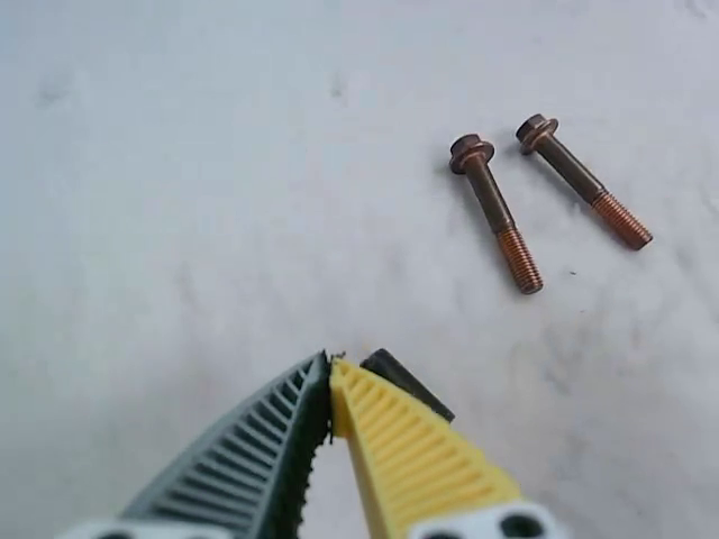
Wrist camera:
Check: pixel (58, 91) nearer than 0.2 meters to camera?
No
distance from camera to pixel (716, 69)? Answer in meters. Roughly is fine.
Roughly 0.28 meters from the viewpoint.
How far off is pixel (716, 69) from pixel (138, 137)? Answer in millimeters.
approx 305 millimeters
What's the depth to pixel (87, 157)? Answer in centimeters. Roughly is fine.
It's roughly 23 centimeters from the lens.
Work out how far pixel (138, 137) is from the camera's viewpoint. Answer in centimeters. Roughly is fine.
24 centimeters, roughly.
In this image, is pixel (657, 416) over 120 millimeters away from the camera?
Yes
